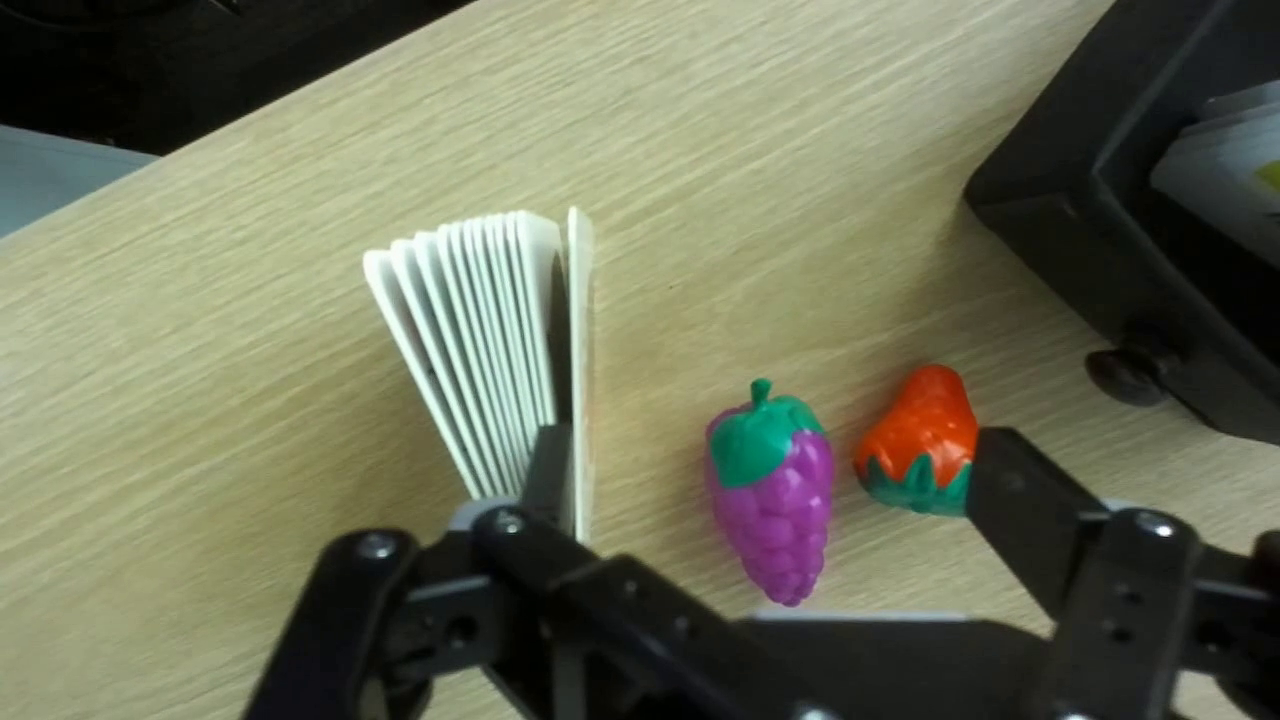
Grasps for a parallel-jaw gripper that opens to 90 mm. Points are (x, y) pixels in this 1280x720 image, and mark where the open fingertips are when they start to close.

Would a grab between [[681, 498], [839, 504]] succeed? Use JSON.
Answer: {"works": true}

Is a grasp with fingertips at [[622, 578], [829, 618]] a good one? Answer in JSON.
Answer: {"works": false, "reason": "slips"}

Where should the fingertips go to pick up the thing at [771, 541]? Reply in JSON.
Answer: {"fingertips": [[676, 500], [847, 482]]}

